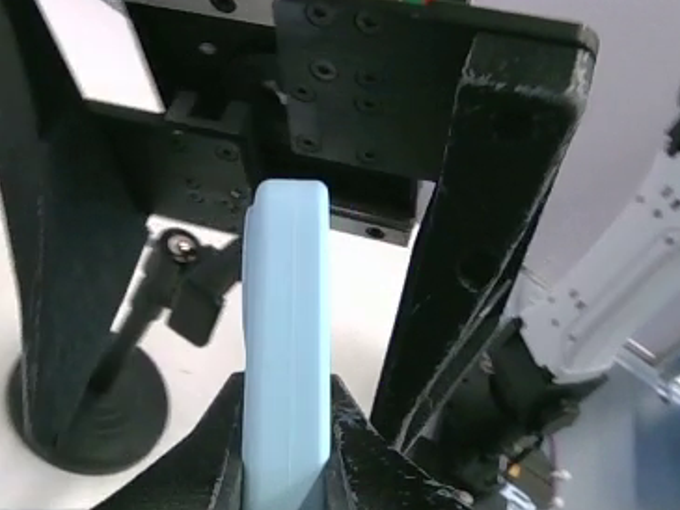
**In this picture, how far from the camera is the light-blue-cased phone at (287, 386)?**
10.1 cm.

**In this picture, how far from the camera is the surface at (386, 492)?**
8.5 cm.

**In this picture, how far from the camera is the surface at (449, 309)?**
15.9 cm.

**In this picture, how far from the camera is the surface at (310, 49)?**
15.3 cm.

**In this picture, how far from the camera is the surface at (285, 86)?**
16.5 cm.

